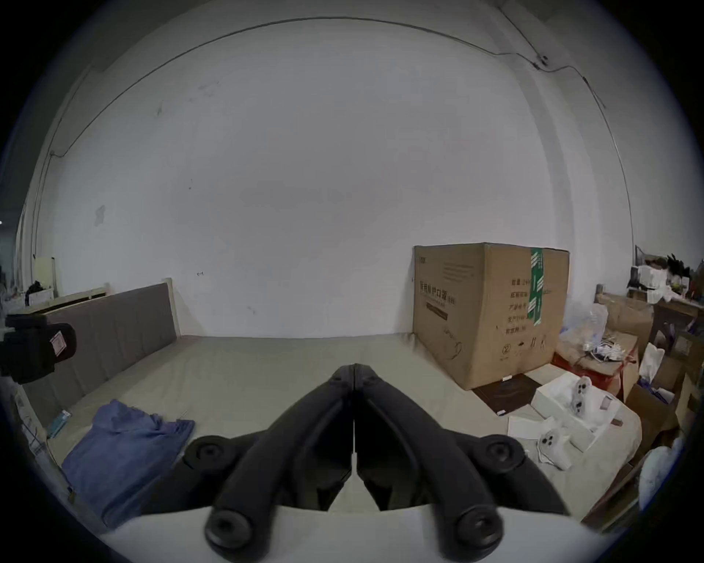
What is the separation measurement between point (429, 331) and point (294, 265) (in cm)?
77.1

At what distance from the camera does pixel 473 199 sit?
111.1 centimetres

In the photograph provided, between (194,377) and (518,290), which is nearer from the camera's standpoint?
(518,290)

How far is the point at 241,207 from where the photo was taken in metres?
1.02

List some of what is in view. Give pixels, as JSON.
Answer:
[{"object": "crumpled blue short-sleeved shirt", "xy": [121, 453]}]

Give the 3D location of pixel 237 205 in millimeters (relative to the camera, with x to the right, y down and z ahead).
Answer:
(-652, -436, 1017)

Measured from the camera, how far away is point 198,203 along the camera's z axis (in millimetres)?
986

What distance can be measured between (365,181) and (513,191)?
111.4 cm

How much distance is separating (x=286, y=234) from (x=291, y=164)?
0.40 meters

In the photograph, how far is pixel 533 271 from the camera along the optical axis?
1.789ft

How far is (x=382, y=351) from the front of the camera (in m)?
0.96

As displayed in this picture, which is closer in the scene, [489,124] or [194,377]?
[194,377]

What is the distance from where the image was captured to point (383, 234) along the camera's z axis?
3.645 feet

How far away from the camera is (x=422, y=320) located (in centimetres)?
103.8

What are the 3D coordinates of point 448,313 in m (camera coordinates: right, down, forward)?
(0.383, 0.127, 0.767)

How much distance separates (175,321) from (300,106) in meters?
1.58

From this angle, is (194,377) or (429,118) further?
(429,118)

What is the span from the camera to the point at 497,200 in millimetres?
1122
